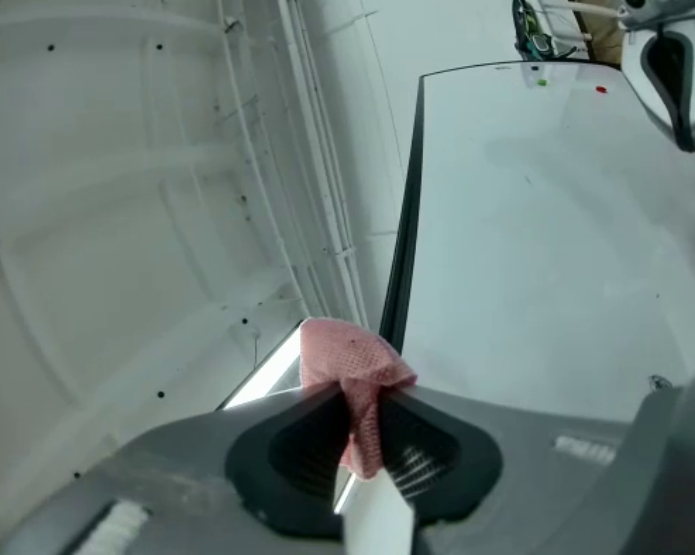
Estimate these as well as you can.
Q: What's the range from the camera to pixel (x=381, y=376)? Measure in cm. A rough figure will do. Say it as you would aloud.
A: nine centimetres
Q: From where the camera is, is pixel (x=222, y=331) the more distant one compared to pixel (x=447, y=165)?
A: yes
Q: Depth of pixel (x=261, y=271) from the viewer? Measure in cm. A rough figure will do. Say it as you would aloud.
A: two hundred forty-six centimetres
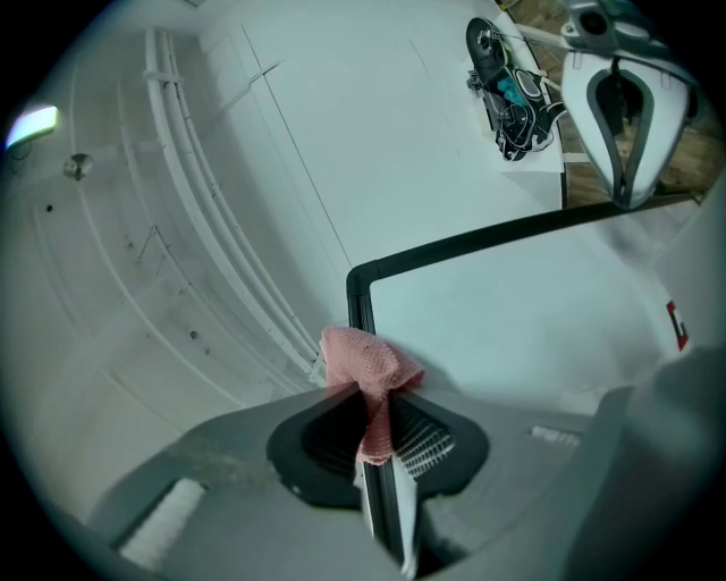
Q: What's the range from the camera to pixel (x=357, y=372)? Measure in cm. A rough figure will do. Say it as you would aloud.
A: ten centimetres
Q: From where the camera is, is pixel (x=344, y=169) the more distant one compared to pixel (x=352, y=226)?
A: no
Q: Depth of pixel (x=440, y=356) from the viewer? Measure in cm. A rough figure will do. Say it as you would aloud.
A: eleven centimetres
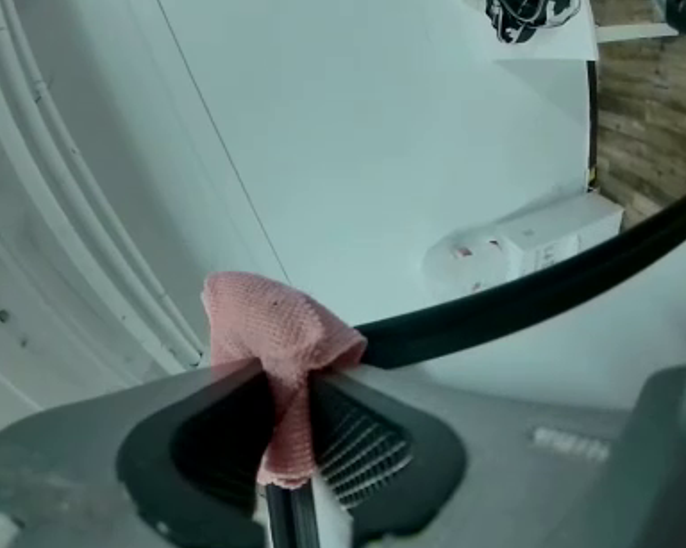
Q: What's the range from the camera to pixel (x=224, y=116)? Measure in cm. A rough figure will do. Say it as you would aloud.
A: one hundred two centimetres
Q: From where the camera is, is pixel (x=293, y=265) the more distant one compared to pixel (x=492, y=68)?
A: yes
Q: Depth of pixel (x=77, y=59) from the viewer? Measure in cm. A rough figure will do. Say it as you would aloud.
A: sixty-eight centimetres
